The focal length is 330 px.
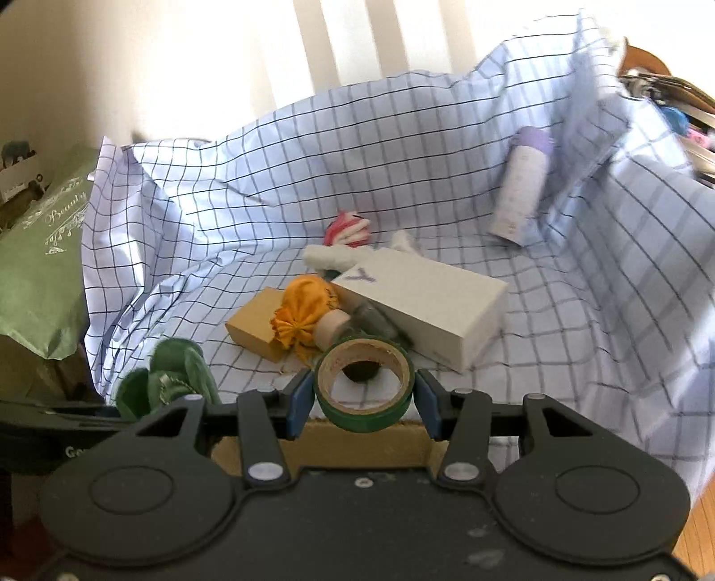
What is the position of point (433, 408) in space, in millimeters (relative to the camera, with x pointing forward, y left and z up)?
(98, -21, -35)

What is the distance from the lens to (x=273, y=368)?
0.366m

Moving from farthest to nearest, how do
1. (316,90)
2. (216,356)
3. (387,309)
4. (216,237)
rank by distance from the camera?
(216,237)
(316,90)
(216,356)
(387,309)

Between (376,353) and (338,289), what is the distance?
0.243 meters

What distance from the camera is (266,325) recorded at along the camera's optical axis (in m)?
0.381

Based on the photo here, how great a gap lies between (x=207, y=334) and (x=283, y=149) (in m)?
0.337

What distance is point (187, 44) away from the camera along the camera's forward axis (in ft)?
1.514

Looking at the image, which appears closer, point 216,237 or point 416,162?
point 416,162

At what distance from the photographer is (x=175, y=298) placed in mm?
519

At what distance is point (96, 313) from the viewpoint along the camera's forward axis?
378mm

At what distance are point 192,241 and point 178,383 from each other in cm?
52.6

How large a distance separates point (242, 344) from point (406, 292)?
215mm

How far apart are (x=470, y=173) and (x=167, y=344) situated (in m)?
0.494

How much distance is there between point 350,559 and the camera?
0.037m

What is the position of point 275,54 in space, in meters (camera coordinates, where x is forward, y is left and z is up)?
(0.491, 0.169, 0.449)

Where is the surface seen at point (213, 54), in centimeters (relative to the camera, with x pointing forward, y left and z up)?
(48.2, 30.1, 47.5)

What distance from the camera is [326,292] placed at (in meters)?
0.366

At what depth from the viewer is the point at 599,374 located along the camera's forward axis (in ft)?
0.800

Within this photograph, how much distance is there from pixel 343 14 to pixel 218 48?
25.3cm

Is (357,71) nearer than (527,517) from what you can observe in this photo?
No

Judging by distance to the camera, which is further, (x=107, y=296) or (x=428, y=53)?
(x=428, y=53)

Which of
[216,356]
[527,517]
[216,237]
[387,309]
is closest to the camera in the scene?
[527,517]

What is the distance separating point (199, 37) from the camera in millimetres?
455
